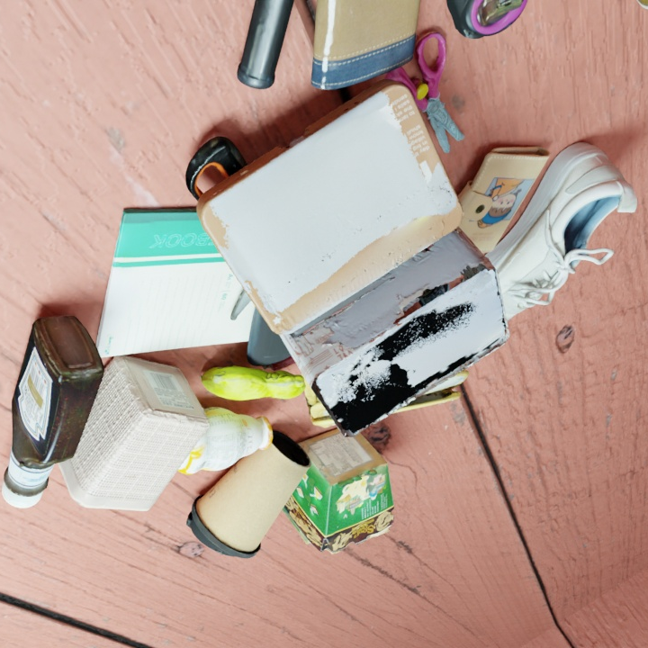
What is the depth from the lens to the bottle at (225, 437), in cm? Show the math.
Edge pixels: (179, 471), (270, 423)
True size across the view ~ 10.4 cm
Size in pixels = sqrt((270 - 179)**2 + (471 - 423)**2) = 103 px
Focal length ~ 830 px
Distance from the camera = focal length * true size / size in pixels = 830 * 10.4 / 103 = 83.8 cm
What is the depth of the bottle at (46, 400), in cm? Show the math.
Edge pixels: (74, 315), (22, 508)
True size across the view ~ 16.5 cm
Size in pixels = sqrt((74 - 22)**2 + (508 - 315)**2) = 200 px
Distance from the camera = focal length * true size / size in pixels = 830 * 16.5 / 200 = 68.5 cm
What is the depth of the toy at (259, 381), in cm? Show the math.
Edge pixels: (202, 383), (305, 384)
True size across the view ~ 9.9 cm
Size in pixels = sqrt((305 - 202)**2 + (384 - 383)**2) = 103 px
Distance from the camera = focal length * true size / size in pixels = 830 * 9.9 / 103 = 79.8 cm
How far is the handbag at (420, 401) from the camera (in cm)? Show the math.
Edge pixels: (307, 405), (461, 391)
True size across the view ~ 16.5 cm
Size in pixels = sqrt((461 - 307)**2 + (405 - 391)**2) = 155 px
Distance from the camera = focal length * true size / size in pixels = 830 * 16.5 / 155 = 88.4 cm
